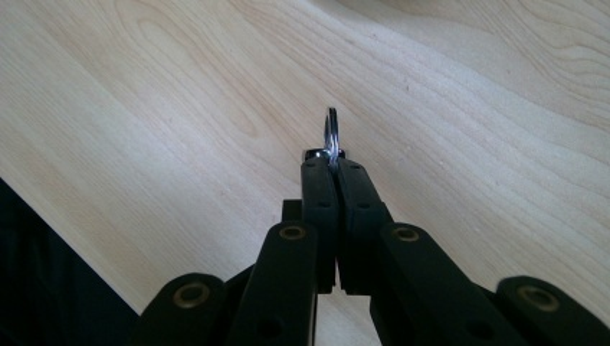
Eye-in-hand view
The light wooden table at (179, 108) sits 19.3 cm from the camera.
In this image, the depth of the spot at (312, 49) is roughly 18.5 cm.
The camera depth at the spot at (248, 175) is 18.9 cm.
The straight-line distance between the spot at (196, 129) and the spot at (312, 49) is 8.5 cm.
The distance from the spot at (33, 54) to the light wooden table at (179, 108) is 10.5 cm.
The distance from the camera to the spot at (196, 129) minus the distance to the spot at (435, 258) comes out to 12.7 cm.
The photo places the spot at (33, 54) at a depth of 20.1 cm.
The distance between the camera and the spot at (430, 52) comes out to 17.9 cm.
